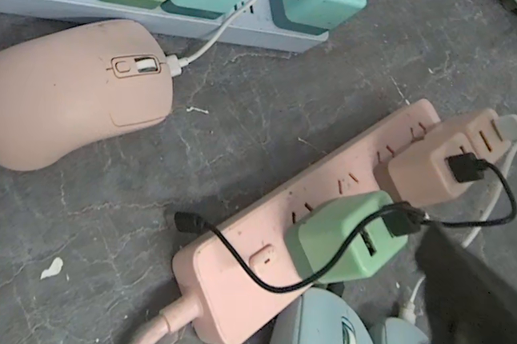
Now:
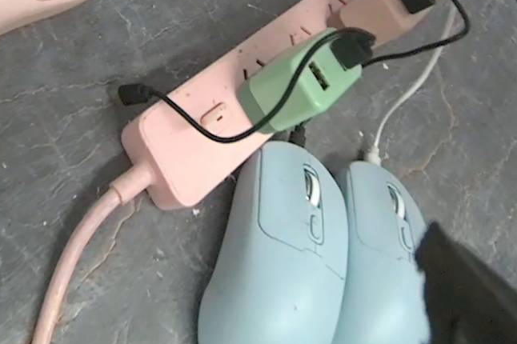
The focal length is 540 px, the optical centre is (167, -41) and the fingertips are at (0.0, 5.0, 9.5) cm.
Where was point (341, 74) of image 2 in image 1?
[388, 241]
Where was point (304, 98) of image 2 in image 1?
[352, 262]
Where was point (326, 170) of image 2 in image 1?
[363, 325]
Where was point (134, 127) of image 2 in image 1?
[186, 256]
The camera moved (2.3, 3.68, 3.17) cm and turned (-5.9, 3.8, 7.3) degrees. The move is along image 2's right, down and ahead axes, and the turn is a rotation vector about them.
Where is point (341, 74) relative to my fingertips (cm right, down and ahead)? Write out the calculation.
Match in image 1: (388, 241)
Lens distortion: small, but non-square pixels can throw off triangulation
Depth by eye ≈ 24.8 cm
Right of the camera ≈ 8.0 cm
Down from the camera ≈ 5.0 cm
Offset = (right, down, depth) − fingertips = (8.0, 5.0, 24.8) − (0.0, 5.0, 9.5) = (8.0, 0.0, 15.3) cm
Between the fingers? no
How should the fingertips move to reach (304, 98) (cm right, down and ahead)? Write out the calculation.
Match in image 1: (352, 262)
Lens distortion: small, but non-square pixels can throw off triangulation
Depth by eye ≈ 23.8 cm
Right of the camera ≈ 6.0 cm
Down from the camera ≈ 5.7 cm
Offset = (right, down, depth) − fingertips = (6.0, 5.7, 23.8) − (0.0, 5.0, 9.5) = (6.0, 0.7, 14.3) cm
Between the fingers? no
